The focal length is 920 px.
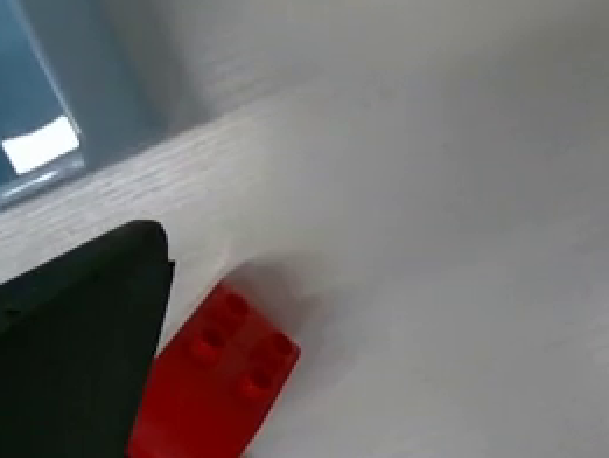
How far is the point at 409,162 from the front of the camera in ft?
0.916

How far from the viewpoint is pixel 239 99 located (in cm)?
28.0

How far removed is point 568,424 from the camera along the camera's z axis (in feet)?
0.951

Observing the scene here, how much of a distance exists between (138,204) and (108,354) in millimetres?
157

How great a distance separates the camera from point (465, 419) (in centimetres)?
29.2

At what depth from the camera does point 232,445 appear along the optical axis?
23.8 centimetres

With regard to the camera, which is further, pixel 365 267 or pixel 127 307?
pixel 365 267

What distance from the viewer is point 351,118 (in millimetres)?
278

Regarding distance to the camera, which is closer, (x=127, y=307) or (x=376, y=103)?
(x=127, y=307)

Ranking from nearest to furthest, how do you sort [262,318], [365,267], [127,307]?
[127,307], [262,318], [365,267]

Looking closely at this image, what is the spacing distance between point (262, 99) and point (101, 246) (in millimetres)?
149

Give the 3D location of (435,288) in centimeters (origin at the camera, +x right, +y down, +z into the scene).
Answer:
(4.1, 1.8, 28.5)

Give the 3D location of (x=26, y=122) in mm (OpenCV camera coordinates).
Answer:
(-80, -32, 281)

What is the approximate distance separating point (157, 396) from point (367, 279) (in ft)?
0.255

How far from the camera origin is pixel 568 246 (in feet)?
0.918

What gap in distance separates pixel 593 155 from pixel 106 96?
143mm

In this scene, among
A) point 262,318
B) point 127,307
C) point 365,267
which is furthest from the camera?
point 365,267

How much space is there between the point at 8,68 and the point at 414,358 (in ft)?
0.486

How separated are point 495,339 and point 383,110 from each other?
0.080m

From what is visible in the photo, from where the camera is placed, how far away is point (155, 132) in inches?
11.11

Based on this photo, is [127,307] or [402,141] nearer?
[127,307]

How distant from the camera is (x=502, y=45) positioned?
27.0 centimetres

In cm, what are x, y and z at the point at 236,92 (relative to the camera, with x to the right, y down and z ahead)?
(-2.0, -4.1, 27.9)
